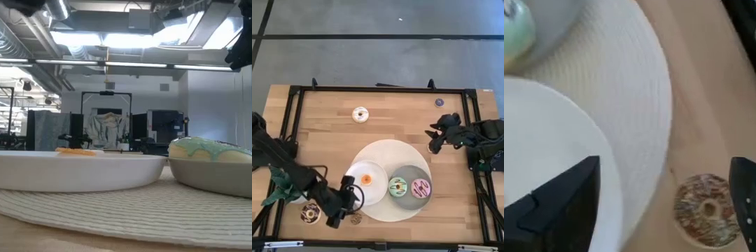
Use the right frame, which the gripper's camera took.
* **the coin-sized donut at (710,210) z distance from camera (inches):** 8.8
* **the surface at (643,164) z distance from camera (inches):** 9.2
* **the surface at (662,109) z distance from camera (inches):** 9.8
* **the surface at (593,129) z distance from camera (inches):** 8.6
* **the surface at (614,151) z distance from camera (inches):** 9.3
* **the surface at (561,218) z distance from camera (inches):** 2.8
